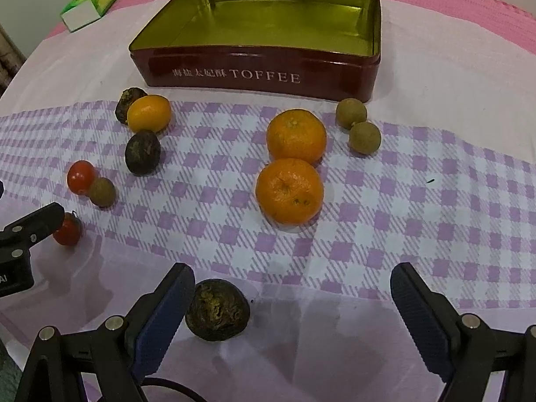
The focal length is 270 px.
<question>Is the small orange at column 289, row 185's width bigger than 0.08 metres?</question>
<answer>No</answer>
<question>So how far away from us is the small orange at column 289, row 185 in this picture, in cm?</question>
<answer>15.8 centimetres</answer>
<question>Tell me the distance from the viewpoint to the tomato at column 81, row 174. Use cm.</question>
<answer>18.2 centimetres</answer>
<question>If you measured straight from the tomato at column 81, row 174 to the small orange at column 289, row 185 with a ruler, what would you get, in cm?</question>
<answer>18.3 centimetres</answer>
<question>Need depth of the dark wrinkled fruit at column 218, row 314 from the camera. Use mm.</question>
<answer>136 millimetres</answer>
